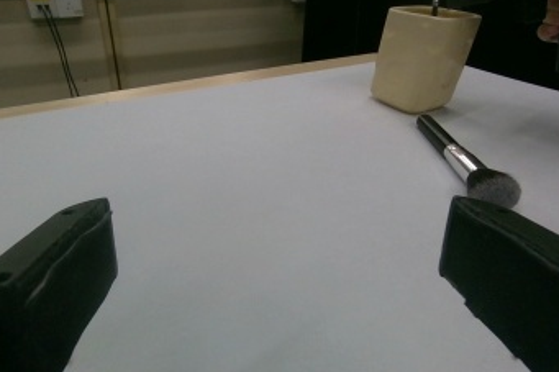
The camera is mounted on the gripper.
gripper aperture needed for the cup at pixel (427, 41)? Approximately 98 millimetres.
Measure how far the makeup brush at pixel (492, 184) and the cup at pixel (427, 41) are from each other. Approximately 194 millimetres.
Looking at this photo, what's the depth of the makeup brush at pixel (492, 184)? Approximately 270 millimetres.
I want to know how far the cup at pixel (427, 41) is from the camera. Approximately 384 millimetres.
